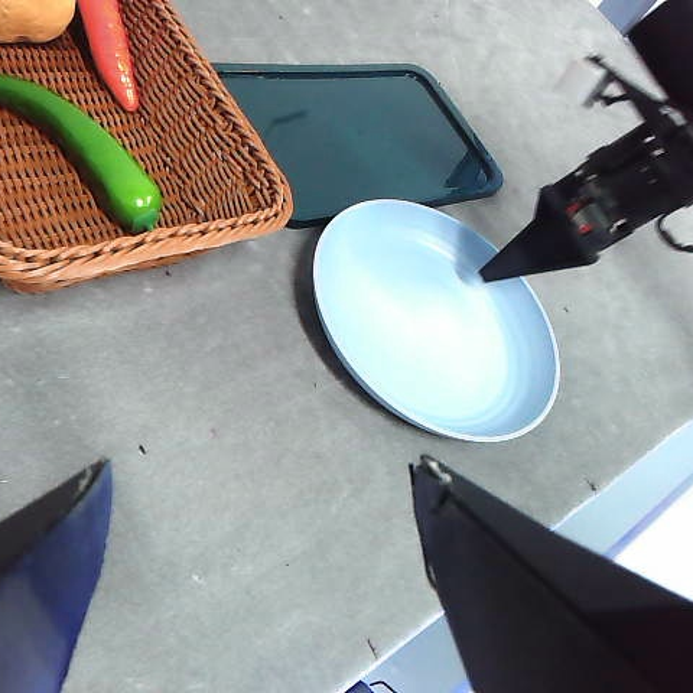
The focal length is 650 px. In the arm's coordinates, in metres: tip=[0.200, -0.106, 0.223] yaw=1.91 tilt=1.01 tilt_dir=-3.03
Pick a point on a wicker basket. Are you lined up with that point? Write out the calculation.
Wicker basket: at (227, 189)
Spot straight below the gripper: (102, 681)
Offset right in the image ≈ 0.034 m
Offset up in the image ≈ 0.277 m
Image right, in the arm's axes = (cos(yaw), sin(yaw)) = (cos(1.91), sin(1.91)) = (-0.333, 0.943)
Image up, in the arm's axes = (-sin(yaw), cos(yaw)) = (-0.943, -0.333)
Move = offset right × image right + offset up × image up = 0.034 × (-0.333, 0.943) + 0.277 × (-0.943, -0.333) = (-0.273, -0.060) m
New position = tip + move = (0.200, -0.106) + (-0.273, -0.060) = (-0.073, -0.166) m
Length of the move = √((-0.273)² + (-0.060)²) = 0.280 m
Lined up (within 0.02 m)? 0.280 ≥ 0.02, so no
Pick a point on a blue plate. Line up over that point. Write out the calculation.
Blue plate: at (428, 363)
Spot straight below the gripper: (102, 681)
Offset right in the image ≈ 0.198 m
Offset up in the image ≈ 0.210 m
Image right, in the arm's axes = (cos(yaw), sin(yaw)) = (cos(1.91), sin(1.91)) = (-0.333, 0.943)
Image up, in the arm's axes = (-sin(yaw), cos(yaw)) = (-0.943, -0.333)
Move = offset right × image right + offset up × image up = 0.198 × (-0.333, 0.943) + 0.210 × (-0.943, -0.333) = (-0.264, 0.117) m
New position = tip + move = (0.200, -0.106) + (-0.264, 0.117) = (-0.064, 0.011) m
Length of the move = √((-0.264)² + 0.117²) = 0.289 m
Already lined up (within 0.02 m)? 0.289 ≥ 0.02, so no
